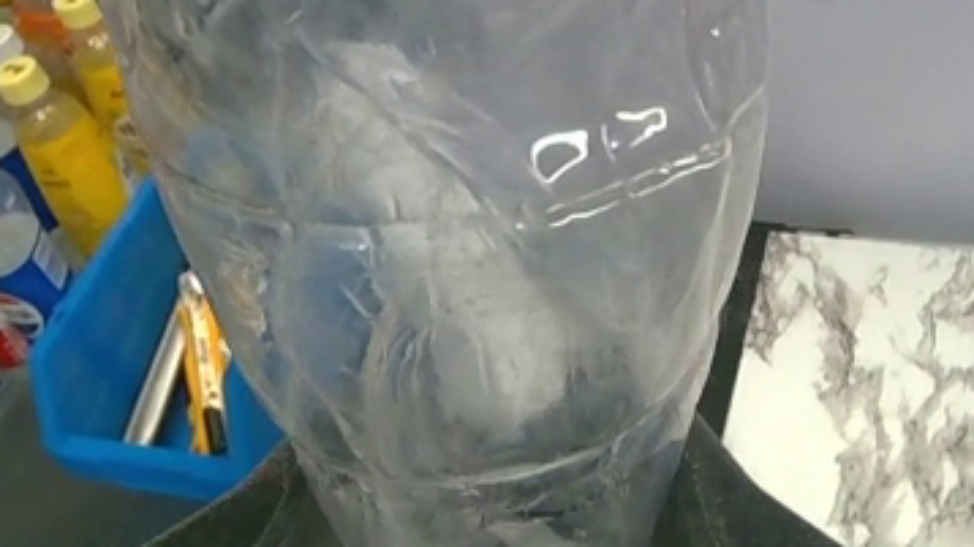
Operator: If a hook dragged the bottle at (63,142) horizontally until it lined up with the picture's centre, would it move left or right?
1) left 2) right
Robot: 2
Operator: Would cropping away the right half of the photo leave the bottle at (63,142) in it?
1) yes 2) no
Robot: 1
